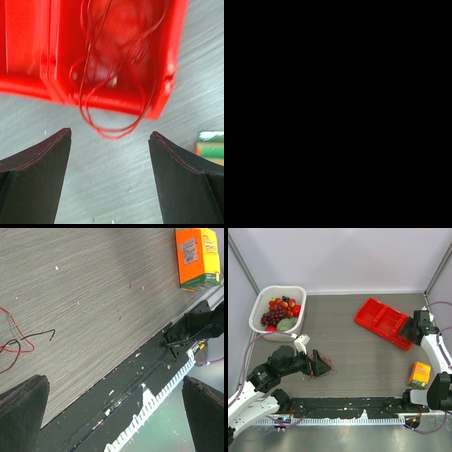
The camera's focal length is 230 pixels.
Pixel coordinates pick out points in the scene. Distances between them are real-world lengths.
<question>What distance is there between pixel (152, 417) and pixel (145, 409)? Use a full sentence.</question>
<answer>The Euclidean distance from pixel (152, 417) to pixel (145, 409) measures 1.1 in.</answer>
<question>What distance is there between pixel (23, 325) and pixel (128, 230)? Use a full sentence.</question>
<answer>The Euclidean distance from pixel (23, 325) to pixel (128, 230) measures 11.3 in.</answer>
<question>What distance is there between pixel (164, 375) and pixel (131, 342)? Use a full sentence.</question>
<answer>The Euclidean distance from pixel (164, 375) to pixel (131, 342) measures 4.6 in.</answer>
